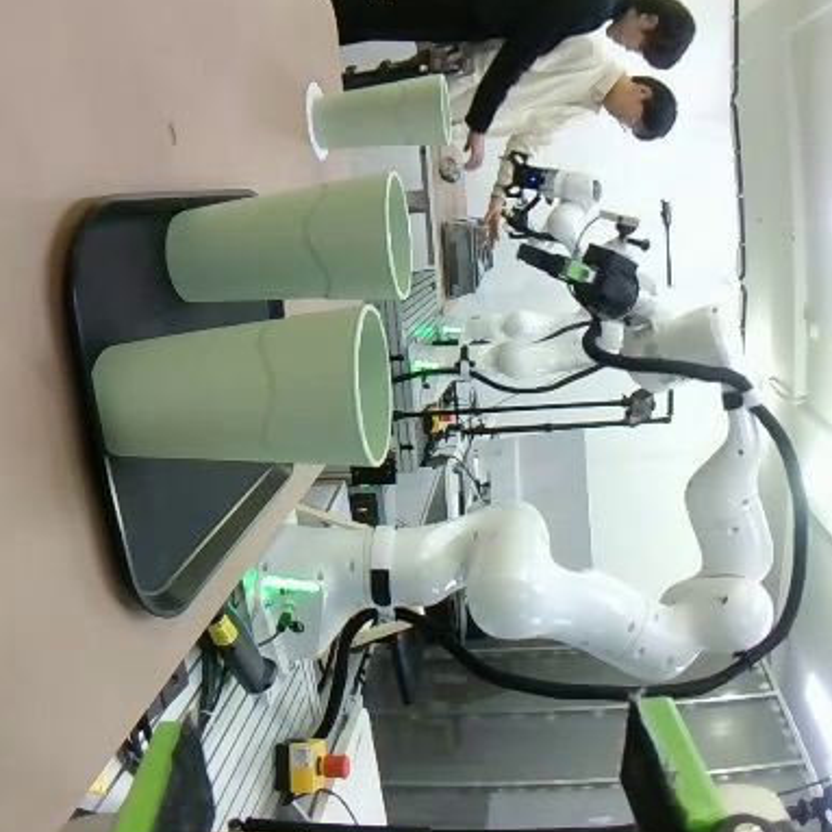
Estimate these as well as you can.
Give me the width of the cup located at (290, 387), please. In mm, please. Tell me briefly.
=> Measured across, the cup located at (290, 387) comes to 72 mm.
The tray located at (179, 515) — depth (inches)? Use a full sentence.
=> The tray located at (179, 515) has a depth from the camera of 20.3 in.
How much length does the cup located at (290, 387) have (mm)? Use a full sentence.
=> Taking its longest dimension, the cup located at (290, 387) measures about 166 mm.
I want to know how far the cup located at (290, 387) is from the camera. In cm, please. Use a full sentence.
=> The z-distance from the camera to the cup located at (290, 387) is 37.9 cm.
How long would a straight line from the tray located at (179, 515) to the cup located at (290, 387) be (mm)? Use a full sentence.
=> The straight-line distance between the tray located at (179, 515) and the cup located at (290, 387) is 186 mm.
